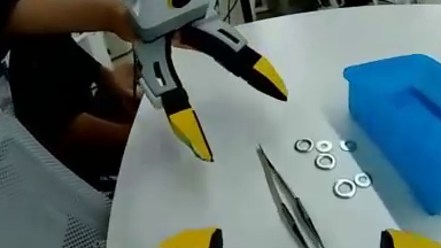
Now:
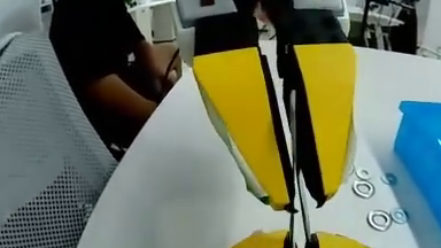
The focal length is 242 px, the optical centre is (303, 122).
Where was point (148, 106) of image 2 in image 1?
[123, 130]
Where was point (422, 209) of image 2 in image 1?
[384, 168]
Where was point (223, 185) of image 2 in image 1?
[202, 192]
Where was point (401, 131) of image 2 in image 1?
[351, 97]
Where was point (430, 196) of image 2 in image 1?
[390, 155]
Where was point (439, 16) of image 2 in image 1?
out of view
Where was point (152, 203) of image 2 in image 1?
[150, 228]
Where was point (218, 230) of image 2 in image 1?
hidden
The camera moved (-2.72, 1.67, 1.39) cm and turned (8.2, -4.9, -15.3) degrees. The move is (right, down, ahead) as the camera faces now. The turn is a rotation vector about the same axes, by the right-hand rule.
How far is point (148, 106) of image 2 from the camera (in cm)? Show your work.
In image 1: (123, 130)
Lens distortion: too large to triangulate
Depth ≈ 54.2 cm
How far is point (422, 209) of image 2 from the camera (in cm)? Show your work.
In image 1: (384, 168)
Lens distortion: too large to triangulate
Depth ≈ 17.9 cm
